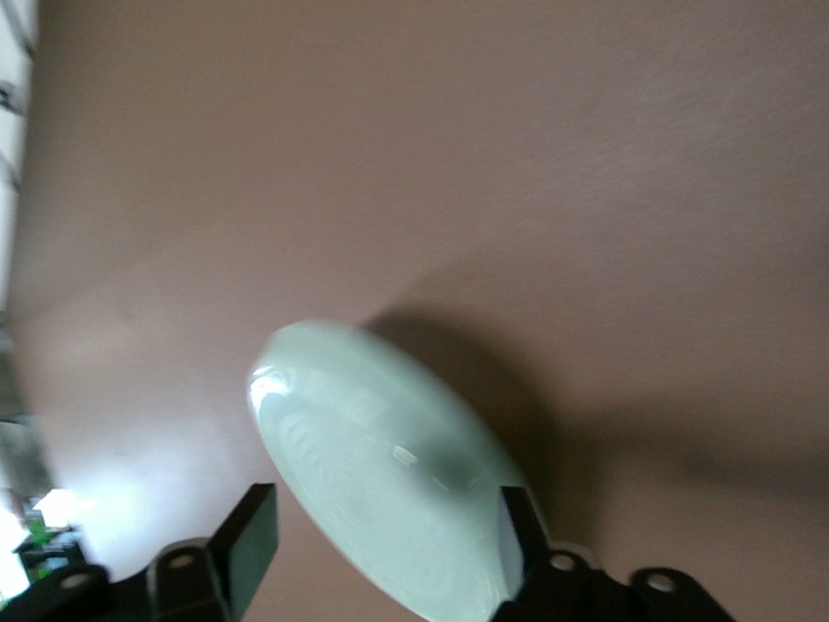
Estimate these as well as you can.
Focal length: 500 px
(1) If I wanted my jaws lined up with the green plate seen at <377, 454>, how far would I slide sideways? [inches] Answer in a sentence.
Solution: The arm's lateral step to align the jaws with the green plate seen at <377, 454> is 0.3 in to the left.
(2) What's the approach distance from the fingertips to the green plate seen at <377, 454>? [inches] Answer in a sentence.
Solution: The gripper's remaining advance to be level with the green plate seen at <377, 454> is 1.8 in.
